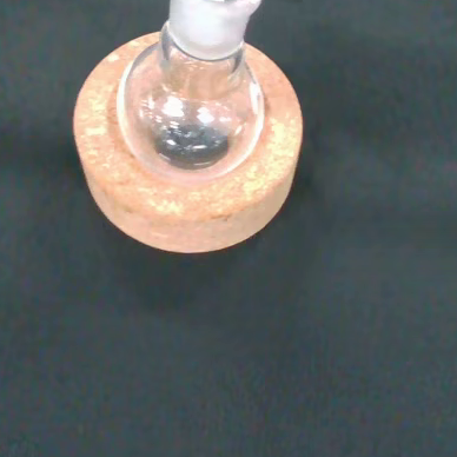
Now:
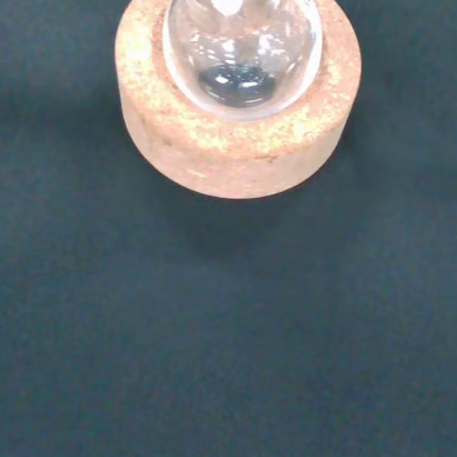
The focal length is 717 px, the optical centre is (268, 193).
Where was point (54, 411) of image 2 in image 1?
[14, 449]
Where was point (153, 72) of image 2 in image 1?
[111, 146]
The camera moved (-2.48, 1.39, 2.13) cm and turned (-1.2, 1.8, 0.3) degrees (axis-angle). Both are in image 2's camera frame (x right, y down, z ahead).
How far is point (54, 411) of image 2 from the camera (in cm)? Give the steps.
In image 1: (14, 449)
Lens distortion: small
Corrected for the turn = (14, 449) rotated by (1.2, -1.8, -0.3) degrees = (-8, 436)
Shift in x = -8 - 54 = -62 px
Pixels from centre = -8 - 268 = -276 px
Depth = (focal length × move right - pixels from centre × move ahead) / shift = (717 × (-2.48) - (-276) × 2.13) / (-62) = (-1778.16 - (-587.88)) / (-62) = -1190.28 / (-62) = 19.2 cm
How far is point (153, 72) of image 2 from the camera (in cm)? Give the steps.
In image 1: (111, 146)
Lens distortion: small
Corrected for the turn = (111, 146) rotated by (1.2, -1.8, -0.3) degrees = (87, 131)
Shift in x = 87 - 153 = -66 px
Pixels from centre = 87 - 268 = -181 px
Depth = (focal length × move right - pixels from centre × move ahead) / shift = (717 × (-2.48) - (-181) × 2.13) / (-66) = (-1778.16 - (-385.53)) / (-66) = -1392.63 / (-66) = 21.1 cm
